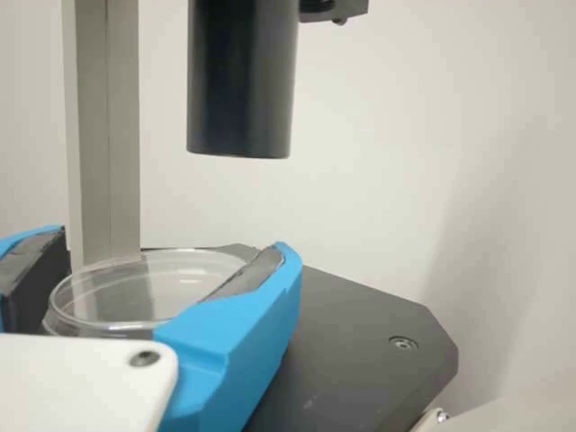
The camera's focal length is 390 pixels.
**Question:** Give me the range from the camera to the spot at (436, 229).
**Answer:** The estimated depth of the spot at (436, 229) from the camera is 55.5 cm.

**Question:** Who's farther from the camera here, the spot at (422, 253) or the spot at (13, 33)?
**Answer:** Of the spot at (422, 253) and the spot at (13, 33), the one with the larger depth is the spot at (13, 33).

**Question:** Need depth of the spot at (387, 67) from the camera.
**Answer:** The spot at (387, 67) appears at a camera distance of 52.2 cm.

